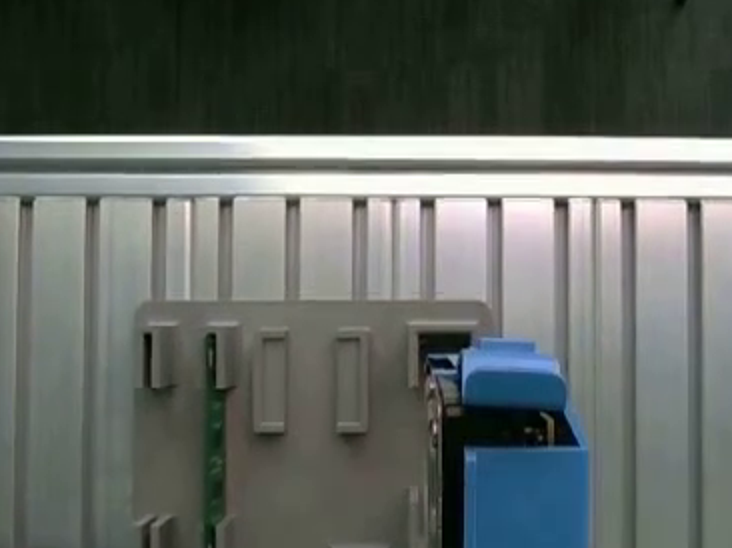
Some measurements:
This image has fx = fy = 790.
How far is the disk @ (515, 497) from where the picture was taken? ~11.5 centimetres
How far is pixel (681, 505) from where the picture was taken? ~44.5 centimetres
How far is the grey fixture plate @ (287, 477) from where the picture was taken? ~45.6 centimetres
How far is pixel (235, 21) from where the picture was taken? ~133.5 centimetres
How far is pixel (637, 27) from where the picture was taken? ~128.0 centimetres
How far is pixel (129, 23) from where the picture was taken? ~135.2 centimetres
